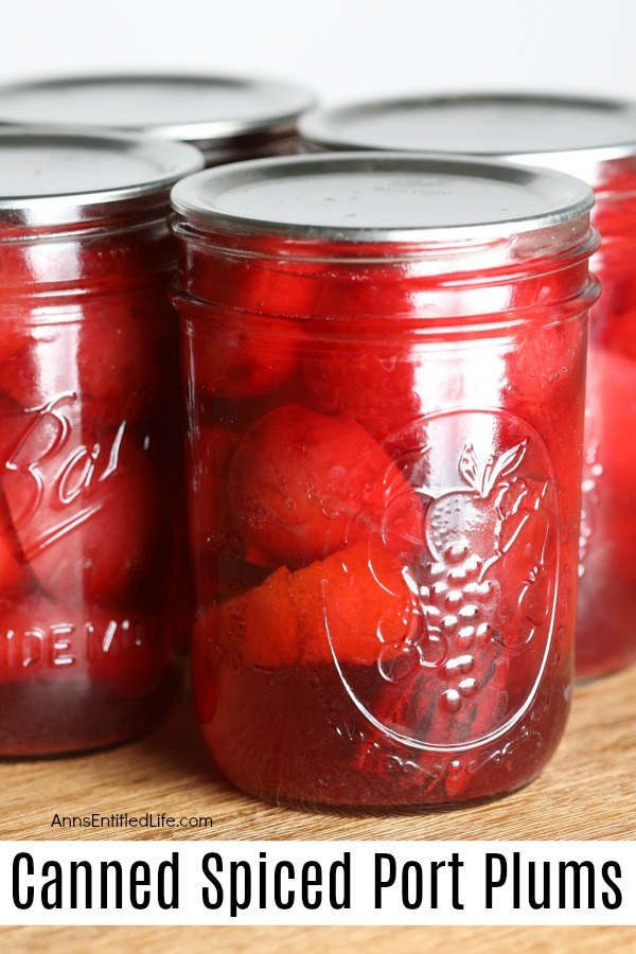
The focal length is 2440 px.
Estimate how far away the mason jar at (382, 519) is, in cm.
47.1
